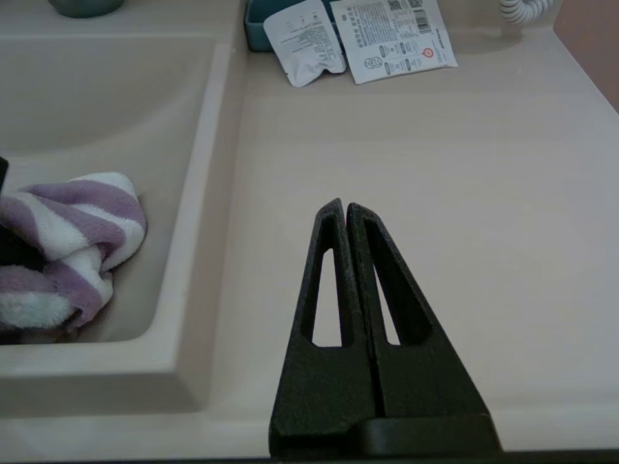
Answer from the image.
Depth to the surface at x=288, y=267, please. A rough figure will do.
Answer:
approx. 0.29 m
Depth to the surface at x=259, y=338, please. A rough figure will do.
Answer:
approx. 0.26 m
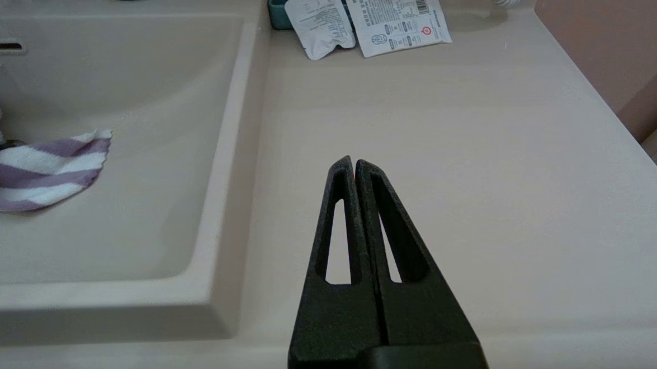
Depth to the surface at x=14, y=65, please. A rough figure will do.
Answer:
approx. 0.41 m
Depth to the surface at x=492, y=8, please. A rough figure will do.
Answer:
approx. 0.48 m
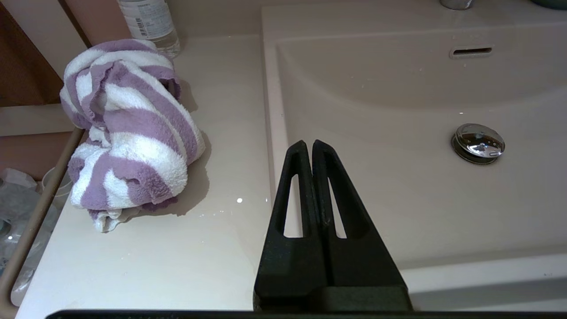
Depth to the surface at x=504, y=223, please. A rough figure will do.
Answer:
approx. 0.33 m
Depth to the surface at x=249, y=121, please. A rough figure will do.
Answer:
approx. 0.38 m
